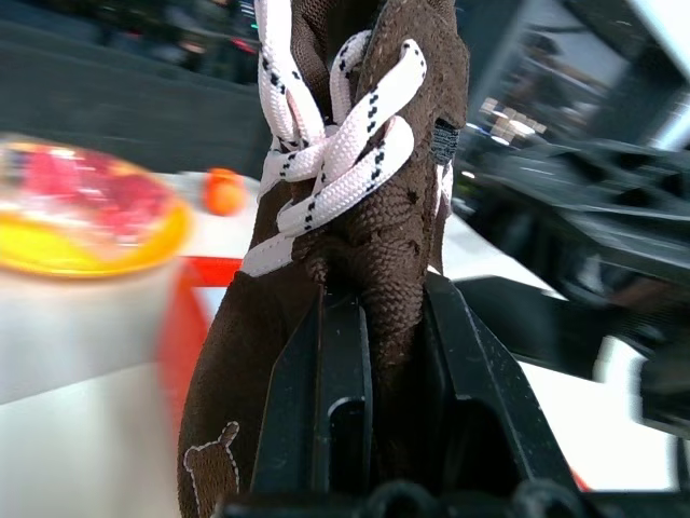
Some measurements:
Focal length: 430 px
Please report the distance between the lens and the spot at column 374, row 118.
It's roughly 2.9in from the lens.
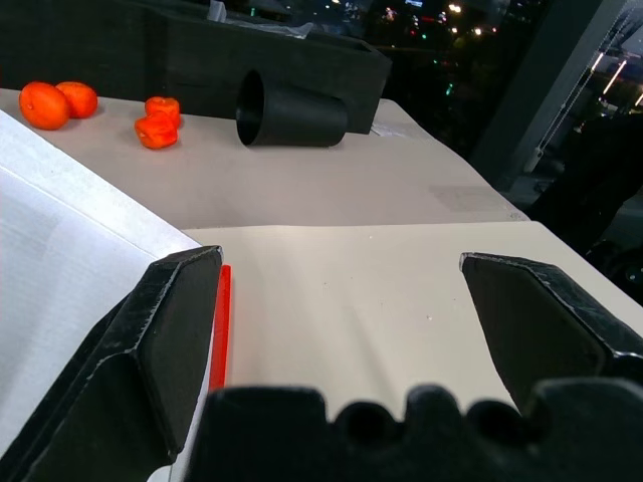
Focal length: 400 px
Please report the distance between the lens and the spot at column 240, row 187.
It's roughly 15.7in from the lens.
